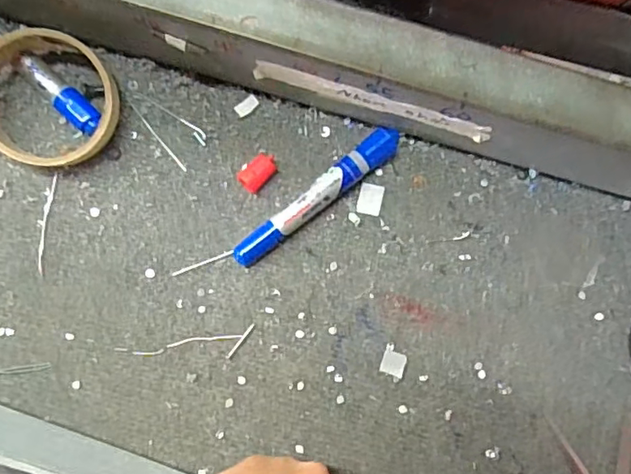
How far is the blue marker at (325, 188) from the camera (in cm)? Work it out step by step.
Edge pixels: (238, 264), (397, 131)
Actual size across the view ~ 14.2 cm
Apparent size = sqrt((397 - 238)**2 + (264 - 131)**2) = 207 px
Focal length ~ 550 px
Distance = focal length * actual size / apparent size = 550 * 14.2 / 207 = 37.7 cm
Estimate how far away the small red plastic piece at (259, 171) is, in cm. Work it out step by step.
Edge pixels: (242, 186), (273, 156)
Actual size across the view ~ 3.0 cm
Apparent size = sqrt((273 - 242)**2 + (186 - 156)**2) = 43 px
Distance = focal length * actual size / apparent size = 550 * 3.0 / 43 = 38.4 cm
